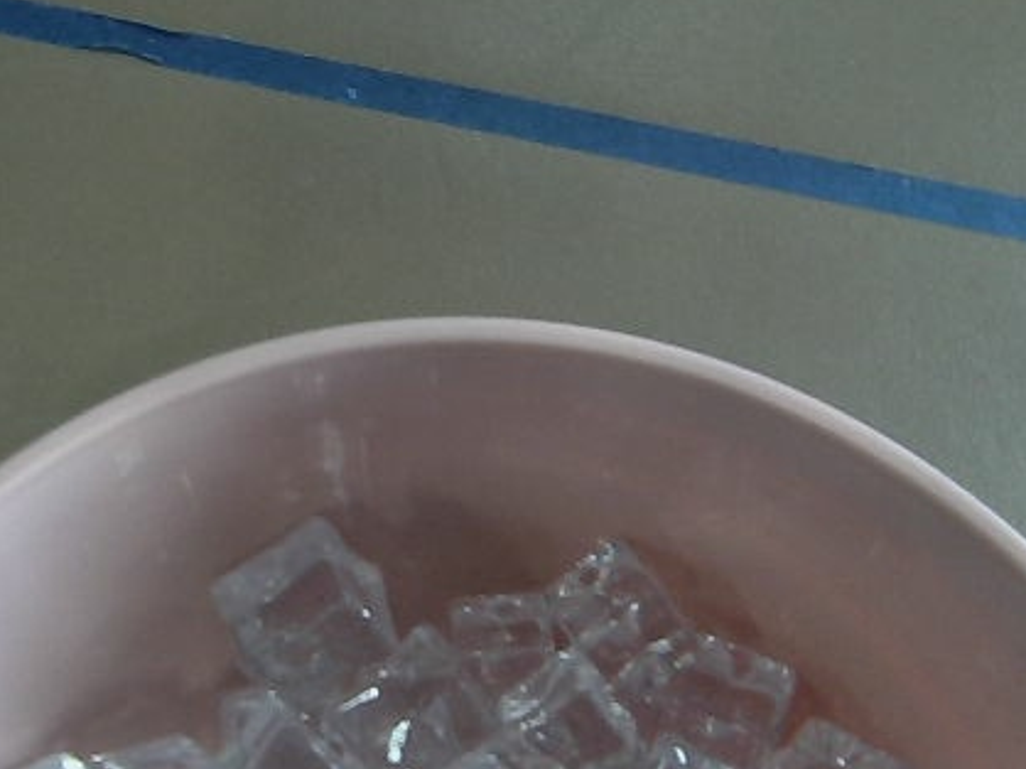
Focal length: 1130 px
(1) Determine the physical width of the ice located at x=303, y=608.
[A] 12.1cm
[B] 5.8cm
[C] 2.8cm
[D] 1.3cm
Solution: C
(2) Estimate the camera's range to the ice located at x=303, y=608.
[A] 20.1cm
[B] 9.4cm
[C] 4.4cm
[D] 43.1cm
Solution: A
